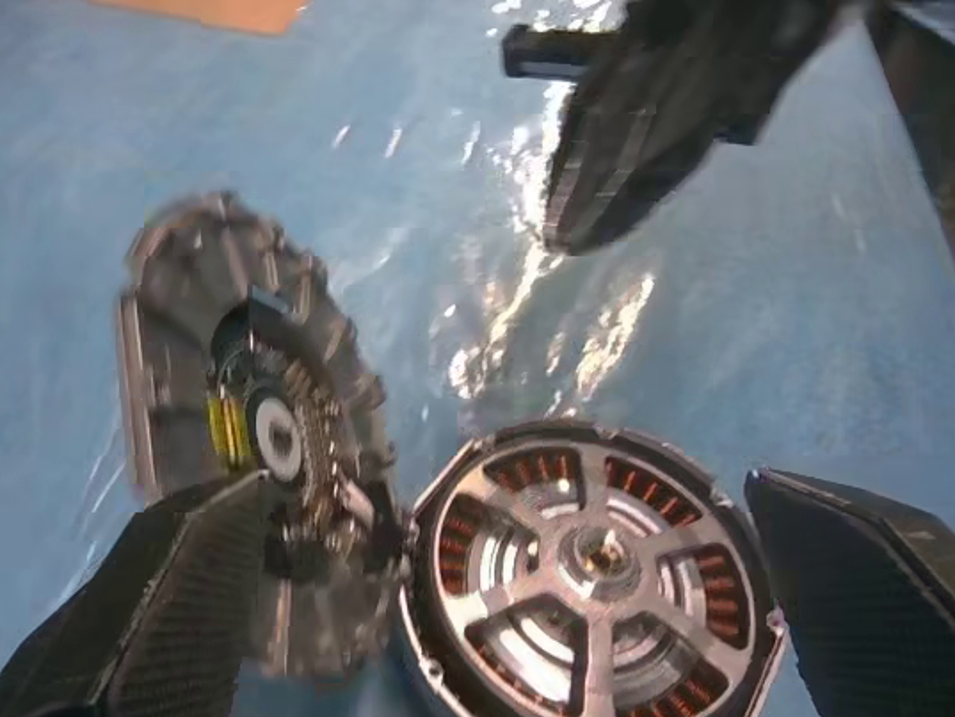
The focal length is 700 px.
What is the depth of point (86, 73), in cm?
33.3
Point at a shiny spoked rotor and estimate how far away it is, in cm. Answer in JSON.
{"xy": [593, 623], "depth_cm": 16.6}
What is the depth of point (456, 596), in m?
0.165
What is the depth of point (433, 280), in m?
0.271
